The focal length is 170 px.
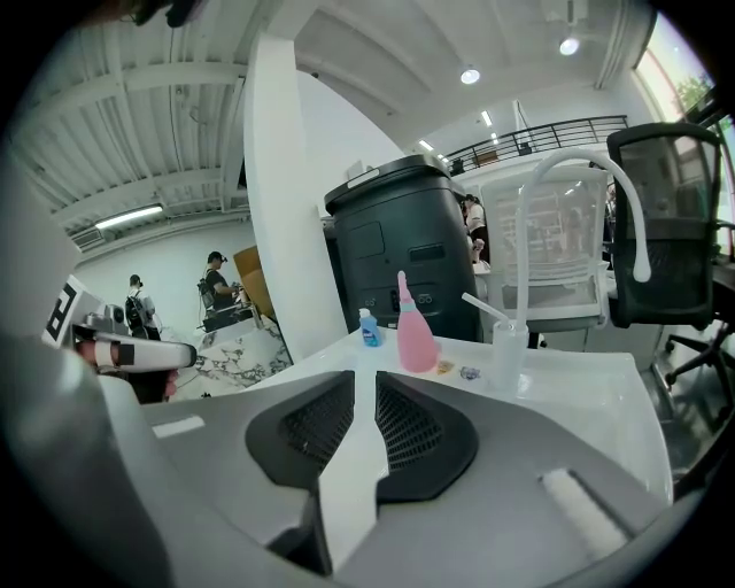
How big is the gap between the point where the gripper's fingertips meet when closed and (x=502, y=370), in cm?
28.0

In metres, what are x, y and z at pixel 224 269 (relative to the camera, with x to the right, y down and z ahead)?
(-3.180, -0.450, 3.185)

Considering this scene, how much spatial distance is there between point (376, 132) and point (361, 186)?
2.723 meters

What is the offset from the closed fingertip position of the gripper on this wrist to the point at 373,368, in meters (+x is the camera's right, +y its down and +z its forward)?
(0.021, 0.134, 0.284)

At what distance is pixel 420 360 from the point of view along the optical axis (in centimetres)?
33.5

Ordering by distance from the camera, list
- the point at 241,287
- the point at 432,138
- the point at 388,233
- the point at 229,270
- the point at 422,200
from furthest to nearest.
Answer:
the point at 432,138, the point at 229,270, the point at 241,287, the point at 388,233, the point at 422,200

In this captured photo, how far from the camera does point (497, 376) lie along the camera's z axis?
0.241 metres

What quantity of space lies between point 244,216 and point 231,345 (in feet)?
12.726

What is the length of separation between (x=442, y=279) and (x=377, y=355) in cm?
33.2

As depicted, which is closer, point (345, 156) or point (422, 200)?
point (422, 200)

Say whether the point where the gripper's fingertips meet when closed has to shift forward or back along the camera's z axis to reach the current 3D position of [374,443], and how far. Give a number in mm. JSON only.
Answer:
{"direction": "forward", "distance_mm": 92}

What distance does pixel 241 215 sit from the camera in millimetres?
3197

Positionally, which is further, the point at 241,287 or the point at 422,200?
the point at 241,287

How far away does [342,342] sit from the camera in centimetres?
52.8

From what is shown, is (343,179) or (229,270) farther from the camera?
(229,270)

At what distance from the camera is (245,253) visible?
1.340 meters

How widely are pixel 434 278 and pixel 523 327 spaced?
37.8cm

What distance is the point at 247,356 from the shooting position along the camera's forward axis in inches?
28.66

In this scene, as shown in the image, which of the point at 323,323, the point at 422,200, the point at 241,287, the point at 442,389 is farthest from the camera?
the point at 241,287

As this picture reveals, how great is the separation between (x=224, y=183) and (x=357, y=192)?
2863mm

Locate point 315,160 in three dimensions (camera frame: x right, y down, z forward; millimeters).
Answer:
(-564, -1386, 1559)

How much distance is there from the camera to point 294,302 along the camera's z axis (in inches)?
24.39

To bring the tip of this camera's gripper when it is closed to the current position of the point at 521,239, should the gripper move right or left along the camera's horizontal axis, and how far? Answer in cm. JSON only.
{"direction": "right", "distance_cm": 20.5}

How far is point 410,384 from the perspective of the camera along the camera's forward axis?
0.291ft

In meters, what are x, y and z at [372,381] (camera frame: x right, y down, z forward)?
(0.010, 0.197, 0.344)

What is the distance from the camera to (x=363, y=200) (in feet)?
2.040

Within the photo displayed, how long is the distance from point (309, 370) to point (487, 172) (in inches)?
236.93
